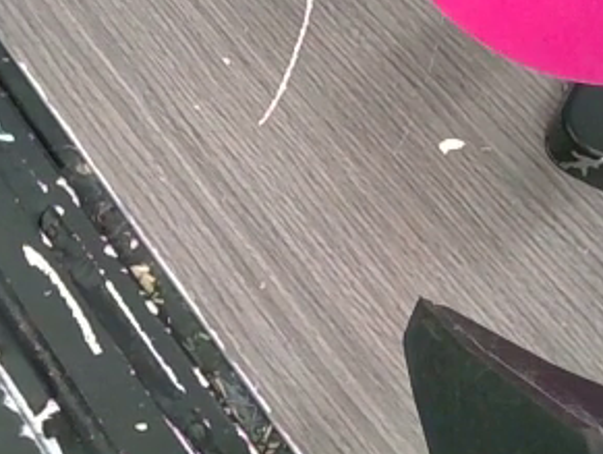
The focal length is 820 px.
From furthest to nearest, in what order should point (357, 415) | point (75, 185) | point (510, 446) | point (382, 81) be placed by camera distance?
1. point (382, 81)
2. point (75, 185)
3. point (357, 415)
4. point (510, 446)

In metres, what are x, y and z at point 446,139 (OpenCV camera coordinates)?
(0.054, -0.033, 0.320)

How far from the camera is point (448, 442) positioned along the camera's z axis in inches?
5.27

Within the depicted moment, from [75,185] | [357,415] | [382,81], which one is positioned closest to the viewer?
[357,415]

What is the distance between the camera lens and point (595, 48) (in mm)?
166

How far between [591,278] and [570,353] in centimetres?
2.9

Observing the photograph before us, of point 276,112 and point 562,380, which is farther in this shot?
point 276,112

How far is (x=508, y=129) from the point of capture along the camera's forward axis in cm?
32.2

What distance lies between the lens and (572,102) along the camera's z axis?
30.6cm

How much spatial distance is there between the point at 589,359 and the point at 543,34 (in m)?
0.162

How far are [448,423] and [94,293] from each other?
0.610 ft

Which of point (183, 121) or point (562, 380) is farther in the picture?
point (183, 121)

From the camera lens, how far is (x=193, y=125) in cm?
31.5

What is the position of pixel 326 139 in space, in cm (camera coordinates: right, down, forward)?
(0.9, -3.3, 31.6)

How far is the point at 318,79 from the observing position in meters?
0.324

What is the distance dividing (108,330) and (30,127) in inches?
3.49

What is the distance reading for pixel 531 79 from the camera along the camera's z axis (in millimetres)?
329

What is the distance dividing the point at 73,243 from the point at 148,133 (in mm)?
52

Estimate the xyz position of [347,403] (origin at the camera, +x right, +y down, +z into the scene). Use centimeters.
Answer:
(1.5, 6.0, 28.5)

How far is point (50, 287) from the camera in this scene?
11.42 inches

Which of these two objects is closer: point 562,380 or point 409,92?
point 562,380

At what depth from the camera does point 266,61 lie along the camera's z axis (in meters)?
0.326

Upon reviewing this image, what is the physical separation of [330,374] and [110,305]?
8.2cm
